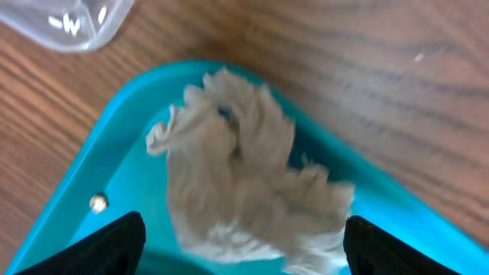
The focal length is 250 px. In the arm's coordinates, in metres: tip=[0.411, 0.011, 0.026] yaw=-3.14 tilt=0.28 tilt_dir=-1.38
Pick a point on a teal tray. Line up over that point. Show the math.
Teal tray: at (114, 200)
Where the gripper would land: (243, 218)
Error right in the picture ≈ -0.070 m
Error up in the picture ≈ -0.006 m (measured parallel to the ground, though from here the point appears above the landing spot)
Picture right, in the arm's axes = (cos(yaw), sin(yaw)) = (cos(-3.14), sin(-3.14)) = (-1.000, -0.002)
Picture up, in the arm's axes = (-sin(yaw), cos(yaw)) = (0.002, -1.000)
Move = error right × picture right + error up × picture up = -0.070 × (-1.000, -0.002) + (-0.006) × (0.002, -1.000) = (0.070, 0.006) m
Goal = tip + move = (0.411, 0.011) + (0.070, 0.006) = (0.481, 0.017) m
Distance to move = √(0.070² + 0.006²) = 0.070 m
Lined up before moving (within 0.02 m)? 0.070 ≥ 0.02, so no
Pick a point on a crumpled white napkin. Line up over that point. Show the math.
Crumpled white napkin: at (244, 176)
Where the gripper would land: (243, 218)
Error right in the picture ≈ 0.000 m
Error up in the picture ≈ 0.017 m
Picture right, in the arm's axes = (cos(yaw), sin(yaw)) = (cos(-3.14), sin(-3.14)) = (-1.000, -0.002)
Picture up, in the arm's axes = (-sin(yaw), cos(yaw)) = (0.002, -1.000)
Move = error right × picture right + error up × picture up = 0.000 × (-1.000, -0.002) + 0.017 × (0.002, -1.000) = (0.000, -0.017) m
Goal = tip + move = (0.411, 0.011) + (0.000, -0.017) = (0.411, -0.006) m
Distance to move = √(0.000² + (-0.017)²) = 0.017 m
Lined up before moving (within 0.02 m)? 0.017 < 0.02, so yes
